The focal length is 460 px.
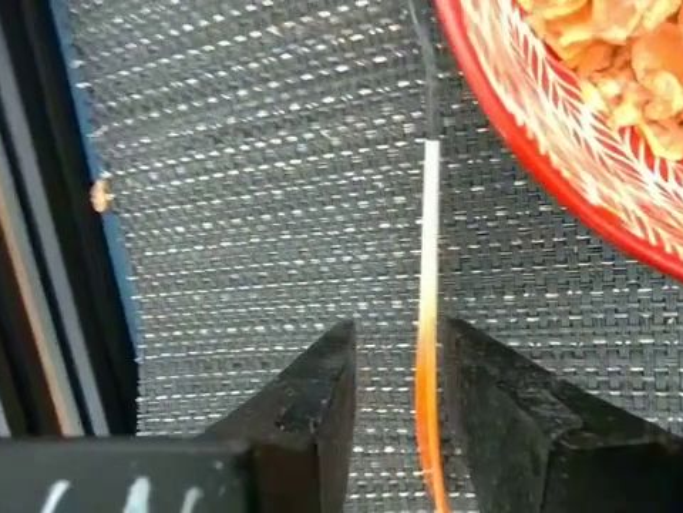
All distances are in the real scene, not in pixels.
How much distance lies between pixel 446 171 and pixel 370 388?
6.8 centimetres

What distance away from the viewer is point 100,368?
6.59 inches

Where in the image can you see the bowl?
[638,130]

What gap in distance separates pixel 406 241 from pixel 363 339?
1.28 inches

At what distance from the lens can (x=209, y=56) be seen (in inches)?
5.16

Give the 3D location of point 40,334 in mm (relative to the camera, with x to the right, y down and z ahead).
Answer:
(-109, 28, 169)

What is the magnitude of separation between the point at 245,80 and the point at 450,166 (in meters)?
0.06

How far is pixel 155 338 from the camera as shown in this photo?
0.540 feet

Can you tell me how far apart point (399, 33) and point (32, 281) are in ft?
0.48

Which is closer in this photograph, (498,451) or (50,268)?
(498,451)

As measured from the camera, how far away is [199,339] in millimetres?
158

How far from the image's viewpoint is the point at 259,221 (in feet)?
0.45

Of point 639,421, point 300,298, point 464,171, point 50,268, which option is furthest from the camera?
point 50,268

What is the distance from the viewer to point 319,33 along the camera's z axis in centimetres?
11.9

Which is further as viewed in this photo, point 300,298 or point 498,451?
point 300,298

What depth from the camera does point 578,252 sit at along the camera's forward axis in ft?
0.37

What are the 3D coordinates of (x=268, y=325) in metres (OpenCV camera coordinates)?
(-0.023, 0.022, 0.147)

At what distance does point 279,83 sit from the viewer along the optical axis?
12.6cm
